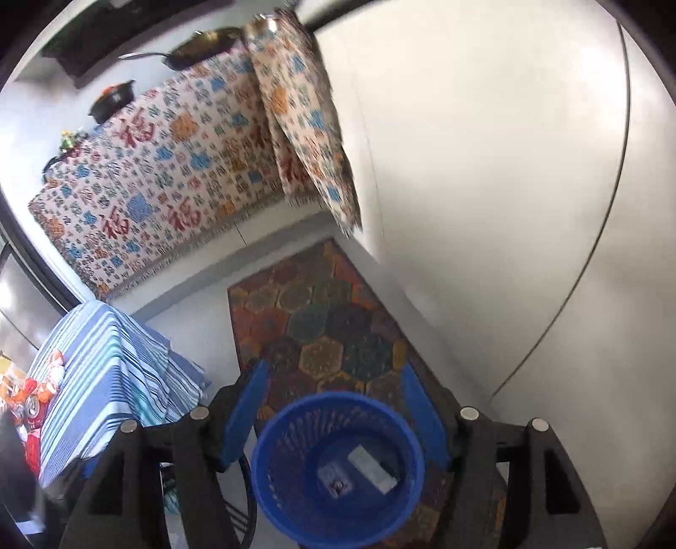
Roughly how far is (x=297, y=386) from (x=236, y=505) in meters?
0.371

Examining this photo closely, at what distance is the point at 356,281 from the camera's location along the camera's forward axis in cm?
84.8

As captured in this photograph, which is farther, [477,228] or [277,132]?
[277,132]

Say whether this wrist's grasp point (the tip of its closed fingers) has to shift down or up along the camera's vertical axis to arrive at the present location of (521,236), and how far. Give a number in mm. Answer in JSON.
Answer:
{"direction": "up", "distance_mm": 102}

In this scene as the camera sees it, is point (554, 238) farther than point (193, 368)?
No

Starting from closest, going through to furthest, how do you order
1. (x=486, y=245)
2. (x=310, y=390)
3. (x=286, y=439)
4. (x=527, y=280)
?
(x=527, y=280) → (x=486, y=245) → (x=286, y=439) → (x=310, y=390)

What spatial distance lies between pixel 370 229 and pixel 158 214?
27.03 inches

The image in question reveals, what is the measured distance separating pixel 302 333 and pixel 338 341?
117mm

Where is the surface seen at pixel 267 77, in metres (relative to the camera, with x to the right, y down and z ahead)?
(-0.185, -0.599, 0.530)

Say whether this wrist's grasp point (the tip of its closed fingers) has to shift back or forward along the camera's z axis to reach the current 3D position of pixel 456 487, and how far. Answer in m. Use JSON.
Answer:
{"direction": "back", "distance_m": 0.084}

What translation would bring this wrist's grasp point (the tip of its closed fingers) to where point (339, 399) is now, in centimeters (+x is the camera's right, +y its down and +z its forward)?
(0.6, 12.3, 24.1)

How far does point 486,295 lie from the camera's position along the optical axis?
0.353m

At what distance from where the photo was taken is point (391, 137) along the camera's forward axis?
1.228 ft

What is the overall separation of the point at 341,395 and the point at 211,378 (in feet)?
1.811

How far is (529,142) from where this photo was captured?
0.566 ft

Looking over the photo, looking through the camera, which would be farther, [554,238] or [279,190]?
[279,190]

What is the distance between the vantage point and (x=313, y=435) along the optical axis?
0.446 m

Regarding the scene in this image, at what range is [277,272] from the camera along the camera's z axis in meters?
0.974

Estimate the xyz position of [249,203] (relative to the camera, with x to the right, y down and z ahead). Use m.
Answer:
(-0.292, -0.308, 0.843)

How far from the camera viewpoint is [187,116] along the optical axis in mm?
554

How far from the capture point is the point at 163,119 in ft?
1.705

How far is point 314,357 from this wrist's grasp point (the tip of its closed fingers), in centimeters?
59.1

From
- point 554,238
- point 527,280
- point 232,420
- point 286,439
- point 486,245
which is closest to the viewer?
point 232,420

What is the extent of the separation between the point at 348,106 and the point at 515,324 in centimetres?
48.7

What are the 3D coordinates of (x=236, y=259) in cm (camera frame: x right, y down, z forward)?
(-38.0, -13.0, 96.6)

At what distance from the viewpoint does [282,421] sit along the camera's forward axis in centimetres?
36.0

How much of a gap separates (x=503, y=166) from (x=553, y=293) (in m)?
0.157
